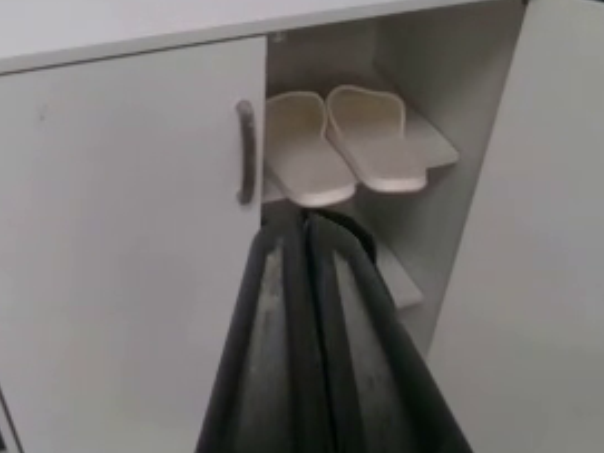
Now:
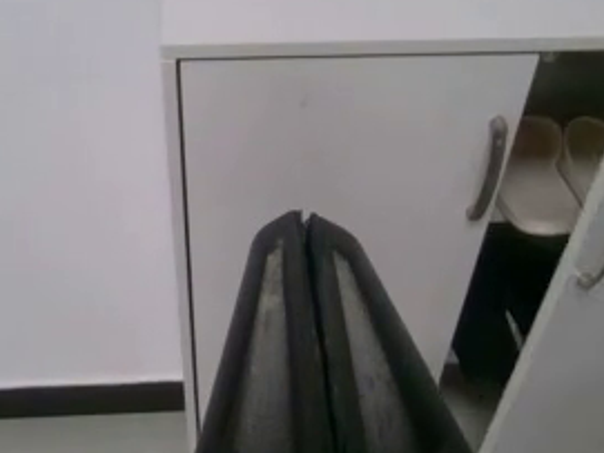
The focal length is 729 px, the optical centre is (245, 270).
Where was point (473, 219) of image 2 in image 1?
[245, 203]
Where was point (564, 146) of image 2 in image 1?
[330, 116]
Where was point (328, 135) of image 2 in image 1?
[75, 143]
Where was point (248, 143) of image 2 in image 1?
out of view
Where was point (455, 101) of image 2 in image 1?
[196, 91]
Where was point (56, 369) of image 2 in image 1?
out of view
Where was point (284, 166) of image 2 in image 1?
[37, 181]
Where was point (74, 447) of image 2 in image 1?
out of view
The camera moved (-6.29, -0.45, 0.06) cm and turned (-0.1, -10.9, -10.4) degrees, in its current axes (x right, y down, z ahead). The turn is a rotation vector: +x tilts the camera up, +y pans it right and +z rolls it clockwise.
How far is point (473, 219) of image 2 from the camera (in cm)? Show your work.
Match in image 1: (245, 203)
Lens distortion: small
With the camera's turn undone = (245, 203) rotated by (0.1, 10.9, 10.4) degrees = (397, 214)
Parallax in x = 397 − 473 = -76 px
Pixels from centre = 397 − 245 = 152 px
Depth = (focal length × move right − pixels from centre × move ahead) ÷ parallax = (729 × (-6.29) − 152 × 0.06) ÷ (-76) = (-4585.41 − 9.12) ÷ (-76) = -4594.53 ÷ (-76) = 60.5 cm
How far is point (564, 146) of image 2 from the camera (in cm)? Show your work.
Match in image 1: (330, 116)
Lens distortion: small
With the camera's turn undone = (330, 116) rotated by (0.1, 10.9, 10.4) degrees = (503, 139)
Parallax in x = 503 − 564 = -61 px
Pixels from centre = 503 − 245 = 258 px
Depth = (focal length × move right − pixels from centre × move ahead) ÷ parallax = (729 × (-6.29) − 258 × 0.06) ÷ (-61) = (-4585.41 − 15.48) ÷ (-61) = -4600.89 ÷ (-61) = 75.4 cm
